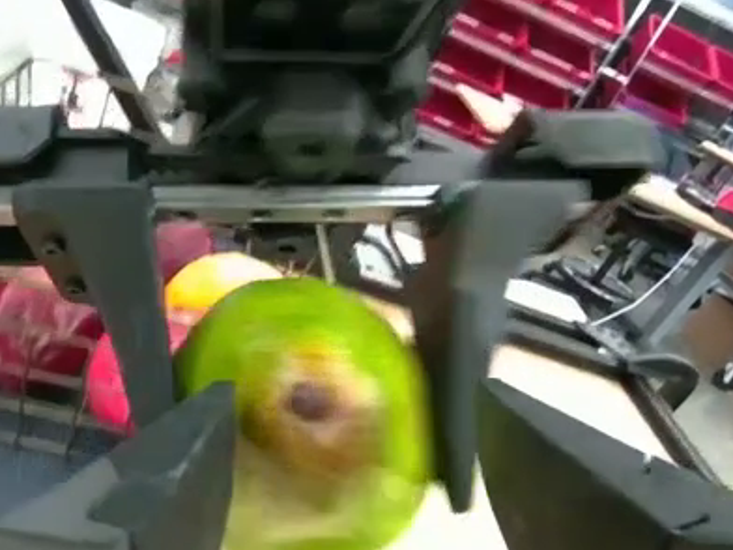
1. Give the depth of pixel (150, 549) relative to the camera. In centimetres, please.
5.8
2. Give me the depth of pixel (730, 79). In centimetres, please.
401.2
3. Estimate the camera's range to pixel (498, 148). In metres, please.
0.176
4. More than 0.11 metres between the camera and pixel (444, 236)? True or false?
true
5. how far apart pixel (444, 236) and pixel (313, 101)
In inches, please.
2.0
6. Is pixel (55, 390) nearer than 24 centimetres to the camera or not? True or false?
false
